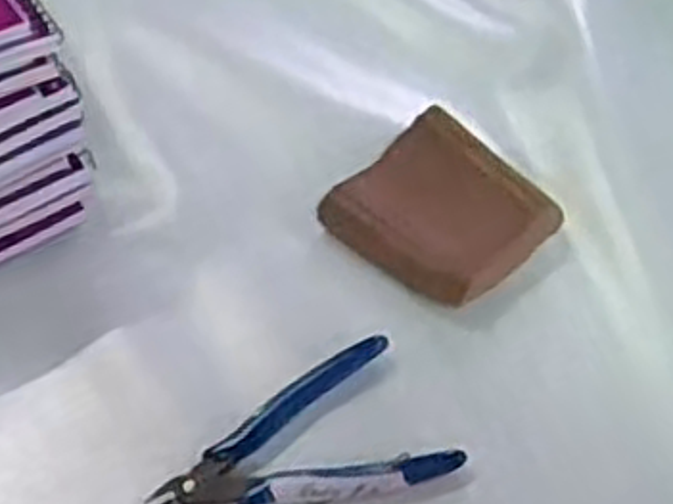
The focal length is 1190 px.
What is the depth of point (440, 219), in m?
0.557
